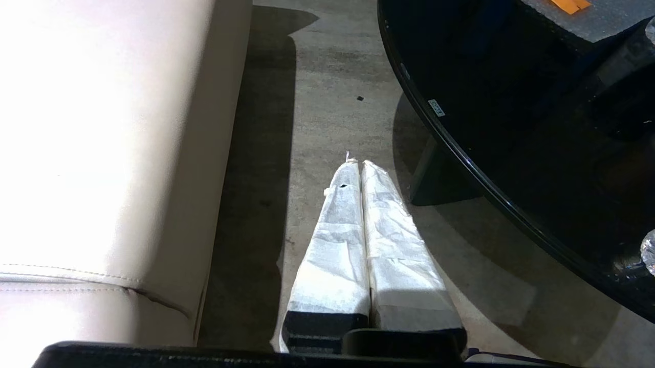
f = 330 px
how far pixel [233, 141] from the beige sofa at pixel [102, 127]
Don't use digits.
Fifty-three centimetres.

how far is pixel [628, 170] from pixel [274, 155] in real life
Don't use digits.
Sixty-seven centimetres.

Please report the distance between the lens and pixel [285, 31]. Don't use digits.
One hundred eight centimetres.

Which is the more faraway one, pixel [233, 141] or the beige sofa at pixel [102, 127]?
Pixel [233, 141].

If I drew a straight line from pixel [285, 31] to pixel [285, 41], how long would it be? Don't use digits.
Five centimetres.

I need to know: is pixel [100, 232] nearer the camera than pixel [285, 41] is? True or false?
True.

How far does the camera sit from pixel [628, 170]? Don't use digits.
Thirty-seven centimetres.

